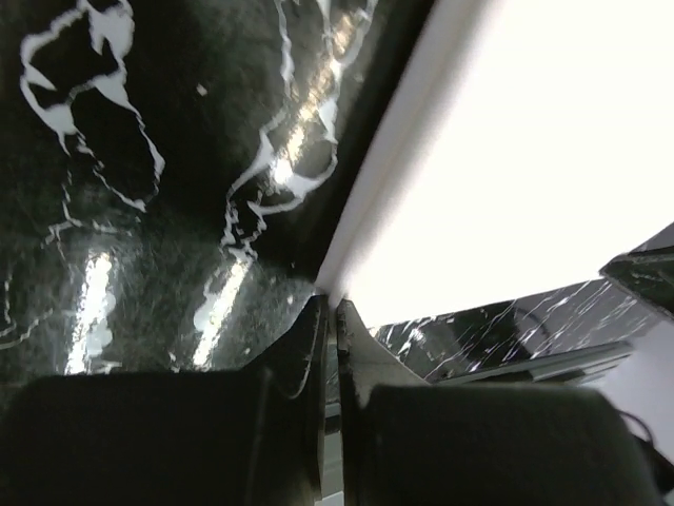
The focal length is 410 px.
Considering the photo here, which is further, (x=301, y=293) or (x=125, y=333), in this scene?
(x=301, y=293)

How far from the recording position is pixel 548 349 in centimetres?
40.3

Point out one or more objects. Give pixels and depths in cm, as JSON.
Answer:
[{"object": "white t-shirt", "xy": [527, 179], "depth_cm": 14.4}]

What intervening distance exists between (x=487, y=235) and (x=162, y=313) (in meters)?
0.122

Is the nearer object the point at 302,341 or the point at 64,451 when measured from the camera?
the point at 64,451

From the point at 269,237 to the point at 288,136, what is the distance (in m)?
0.035

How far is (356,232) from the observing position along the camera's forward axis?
132mm

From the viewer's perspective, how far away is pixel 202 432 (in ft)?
0.125

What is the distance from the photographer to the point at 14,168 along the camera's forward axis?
0.275ft

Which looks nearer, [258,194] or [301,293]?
[258,194]

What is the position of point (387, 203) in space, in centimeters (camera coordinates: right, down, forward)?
(1.4, -1.5, 11.9)

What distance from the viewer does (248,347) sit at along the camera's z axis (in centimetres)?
16.4

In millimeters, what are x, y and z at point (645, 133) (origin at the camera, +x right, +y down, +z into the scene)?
(122, -49, 162)

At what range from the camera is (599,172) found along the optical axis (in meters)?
0.167

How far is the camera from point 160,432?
3.2 centimetres

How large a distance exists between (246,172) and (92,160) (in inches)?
1.42

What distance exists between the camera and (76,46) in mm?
75

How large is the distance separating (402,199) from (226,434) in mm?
91
